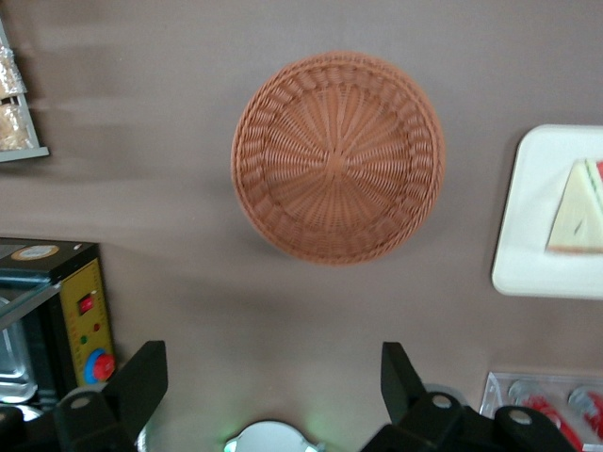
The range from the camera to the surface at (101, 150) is 22.5 inches.
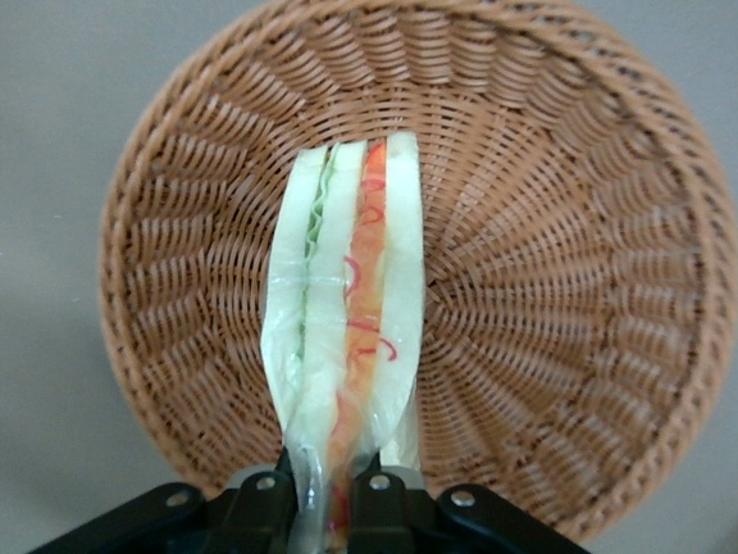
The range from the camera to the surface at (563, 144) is 9.4 inches.
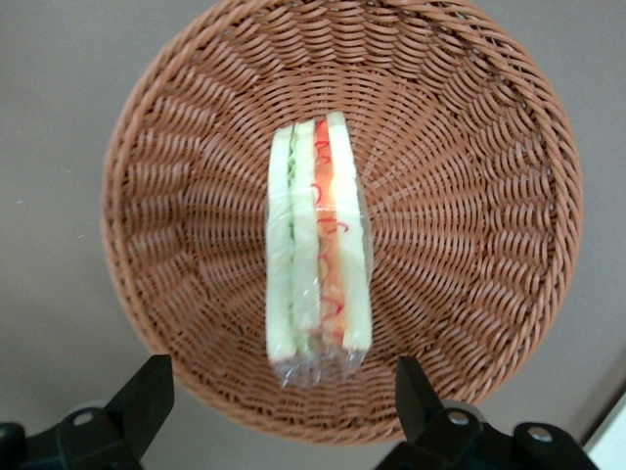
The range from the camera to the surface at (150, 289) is 10.1 inches.
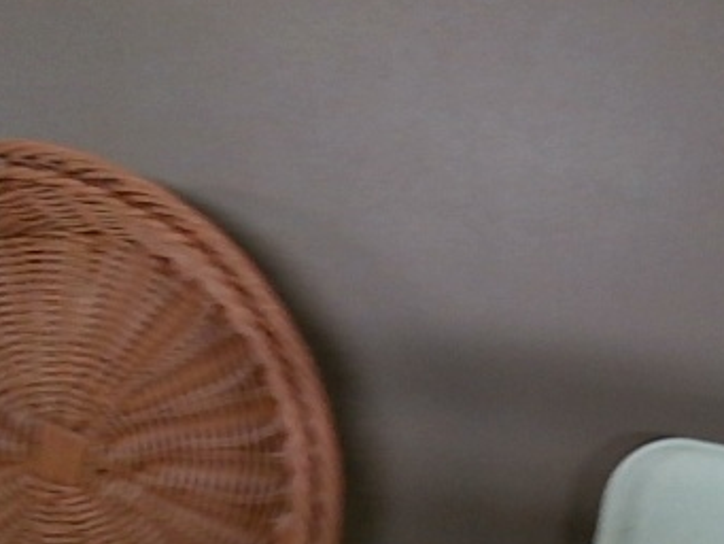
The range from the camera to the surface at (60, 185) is 14.5 inches.
